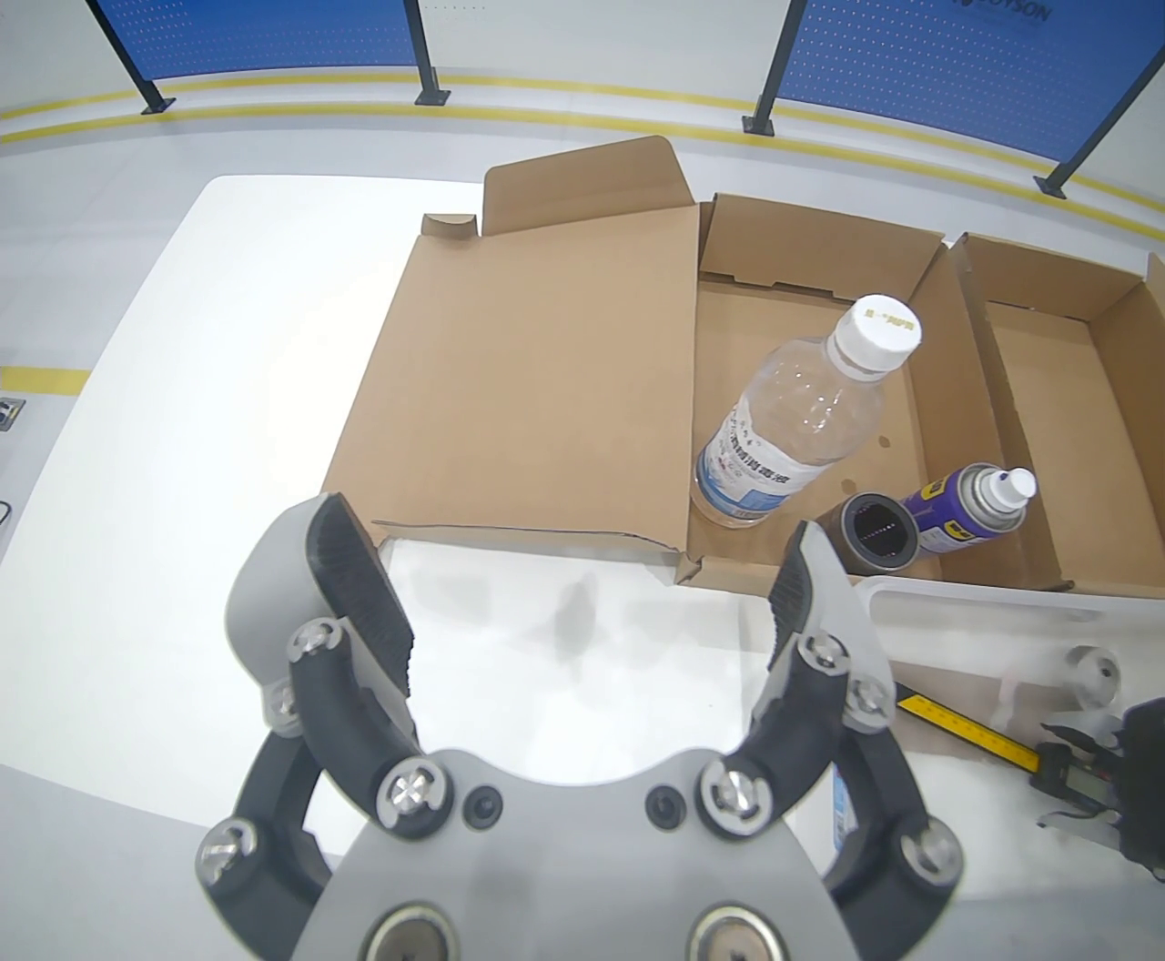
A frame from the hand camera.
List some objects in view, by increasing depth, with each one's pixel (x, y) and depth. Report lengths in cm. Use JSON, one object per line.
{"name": "clear plastic bottle", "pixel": [811, 403], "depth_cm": 19.9}
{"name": "blue spray can", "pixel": [975, 503], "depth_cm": 23.5}
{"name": "black cylindrical container", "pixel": [871, 533], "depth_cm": 27.3}
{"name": "yellow tape measure", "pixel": [944, 718], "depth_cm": 27.5}
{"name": "cardboard box", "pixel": [553, 376], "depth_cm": 32.9}

